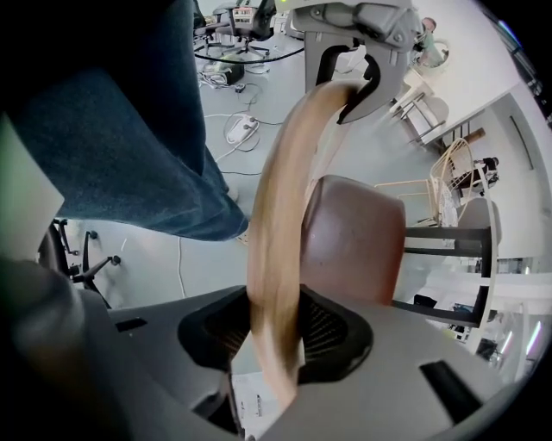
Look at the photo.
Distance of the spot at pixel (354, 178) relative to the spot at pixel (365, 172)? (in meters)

Somewhere around 0.148 m.

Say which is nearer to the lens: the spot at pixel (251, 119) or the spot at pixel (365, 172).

The spot at pixel (251, 119) is closer to the camera.

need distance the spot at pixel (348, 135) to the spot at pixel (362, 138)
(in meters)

Estimated: 0.179 m.

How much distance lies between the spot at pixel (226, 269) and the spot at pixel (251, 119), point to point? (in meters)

Roughly 1.001 m.

